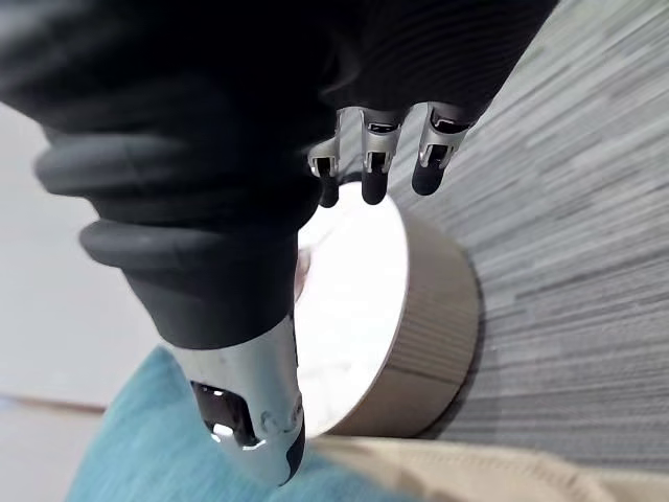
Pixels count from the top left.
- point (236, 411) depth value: 7.2 cm
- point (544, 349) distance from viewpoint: 56.4 cm
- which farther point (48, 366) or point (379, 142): point (48, 366)
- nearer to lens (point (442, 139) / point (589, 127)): point (442, 139)
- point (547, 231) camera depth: 63.1 cm
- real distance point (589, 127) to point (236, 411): 85.4 cm
